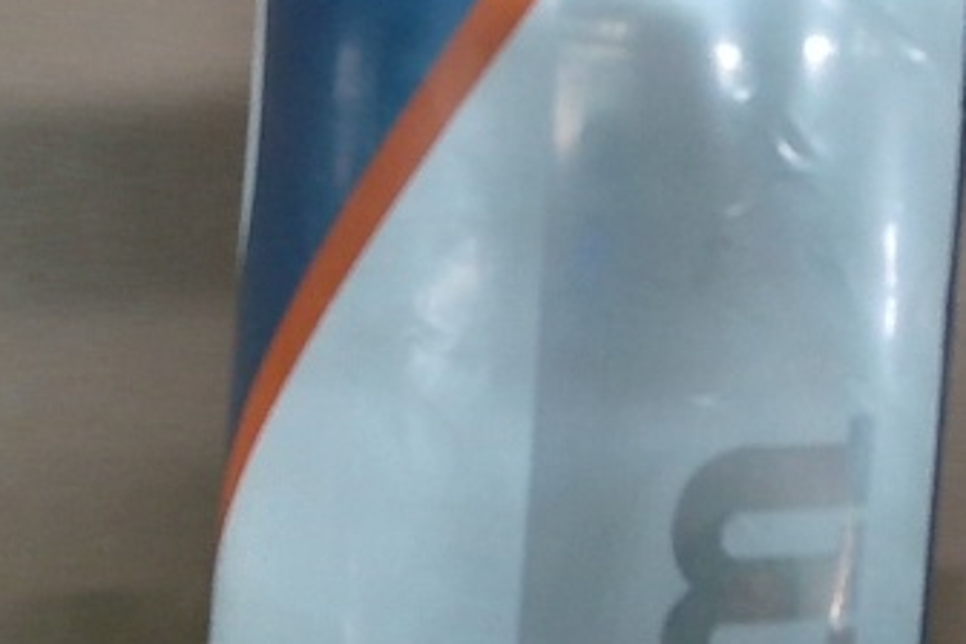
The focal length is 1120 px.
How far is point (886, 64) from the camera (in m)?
0.09
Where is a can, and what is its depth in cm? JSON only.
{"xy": [610, 349], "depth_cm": 8.5}
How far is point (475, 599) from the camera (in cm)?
8.5
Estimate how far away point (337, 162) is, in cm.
8.8
